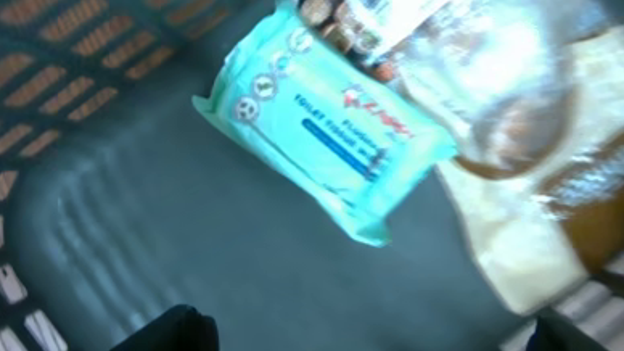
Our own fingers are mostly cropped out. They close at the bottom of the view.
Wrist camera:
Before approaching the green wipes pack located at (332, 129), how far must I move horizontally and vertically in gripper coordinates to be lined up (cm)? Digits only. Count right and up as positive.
(-1.9, -3.7)
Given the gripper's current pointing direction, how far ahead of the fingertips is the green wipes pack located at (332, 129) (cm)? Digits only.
17.9
